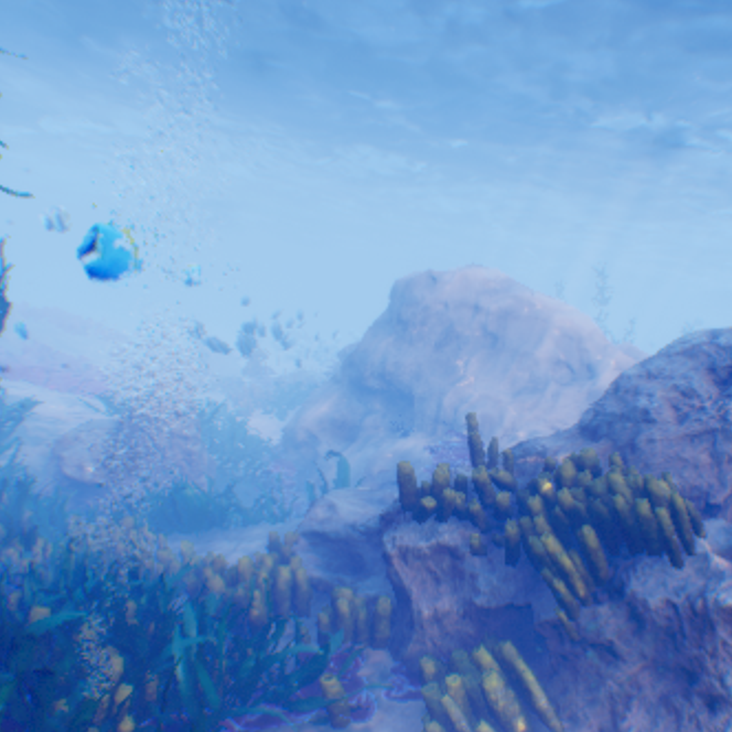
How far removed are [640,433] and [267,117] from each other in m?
32.5

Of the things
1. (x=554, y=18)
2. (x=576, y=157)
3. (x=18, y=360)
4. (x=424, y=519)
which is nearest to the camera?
(x=424, y=519)

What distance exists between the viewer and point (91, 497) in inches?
538

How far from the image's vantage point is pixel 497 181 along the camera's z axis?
3965 cm

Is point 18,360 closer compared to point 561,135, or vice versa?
point 18,360

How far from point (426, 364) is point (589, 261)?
53168 millimetres

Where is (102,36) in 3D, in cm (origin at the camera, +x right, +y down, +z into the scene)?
(-968, -1234, 2884)

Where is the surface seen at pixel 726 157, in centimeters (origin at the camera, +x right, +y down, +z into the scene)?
(1450, -829, 2710)

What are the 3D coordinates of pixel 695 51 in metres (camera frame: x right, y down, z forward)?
(9.14, -8.60, 18.91)

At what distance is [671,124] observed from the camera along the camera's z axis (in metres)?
24.8

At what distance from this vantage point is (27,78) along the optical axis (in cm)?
3800

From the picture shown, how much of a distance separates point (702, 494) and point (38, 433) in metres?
14.2

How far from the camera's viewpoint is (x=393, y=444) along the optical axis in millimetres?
15016

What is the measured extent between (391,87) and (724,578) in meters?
25.6

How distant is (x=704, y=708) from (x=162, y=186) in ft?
233

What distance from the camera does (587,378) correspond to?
15049 mm

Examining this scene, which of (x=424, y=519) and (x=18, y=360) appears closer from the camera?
(x=424, y=519)

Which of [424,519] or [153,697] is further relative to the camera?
[424,519]

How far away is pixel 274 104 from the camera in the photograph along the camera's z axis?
33341 mm

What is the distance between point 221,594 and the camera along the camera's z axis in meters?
6.98

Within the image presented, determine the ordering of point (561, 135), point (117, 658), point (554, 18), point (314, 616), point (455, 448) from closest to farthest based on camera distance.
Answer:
point (117, 658)
point (314, 616)
point (455, 448)
point (554, 18)
point (561, 135)

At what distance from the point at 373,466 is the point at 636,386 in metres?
7.94

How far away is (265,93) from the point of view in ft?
105
